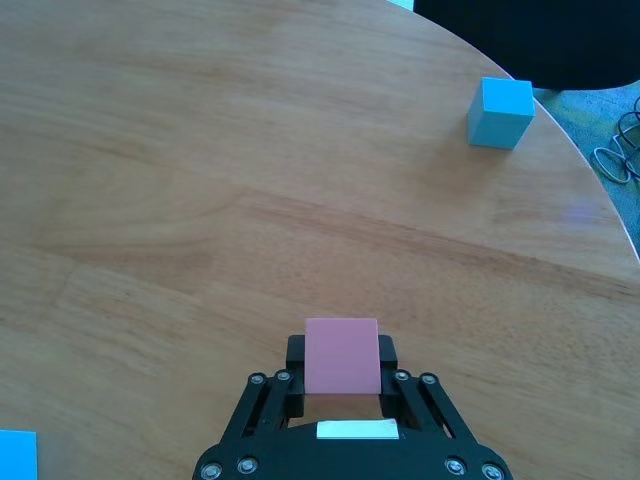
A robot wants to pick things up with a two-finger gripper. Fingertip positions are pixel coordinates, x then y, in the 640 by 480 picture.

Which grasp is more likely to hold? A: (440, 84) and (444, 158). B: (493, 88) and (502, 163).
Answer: B

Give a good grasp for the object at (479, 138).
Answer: [[452, 117], [534, 127]]

